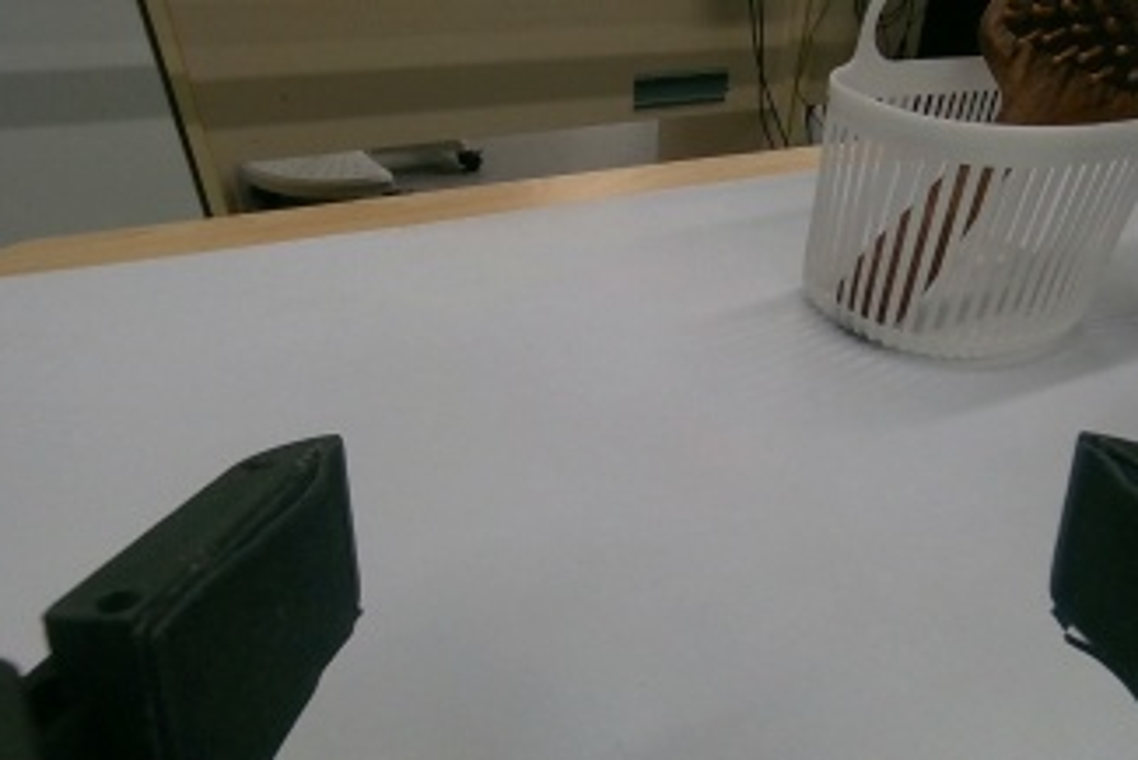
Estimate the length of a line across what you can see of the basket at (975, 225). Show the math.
Physical size ≈ 11.8 cm
Edge pixels: (820, 150), (1111, 251)
Size in pixels = √((1111 - 820)² + (251 - 150)²) = 308 px
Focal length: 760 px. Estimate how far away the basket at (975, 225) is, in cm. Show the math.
Distance = focal length · physical size / size in pixels = 760 · 11.8 / 308 = 29.1 cm
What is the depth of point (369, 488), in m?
0.237
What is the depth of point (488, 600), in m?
0.204
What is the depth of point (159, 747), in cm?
5.9
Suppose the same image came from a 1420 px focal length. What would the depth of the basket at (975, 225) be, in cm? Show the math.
Distance = focal length · physical size / size in pixels = 1420 · 11.8 / 308 = 54.4 cm
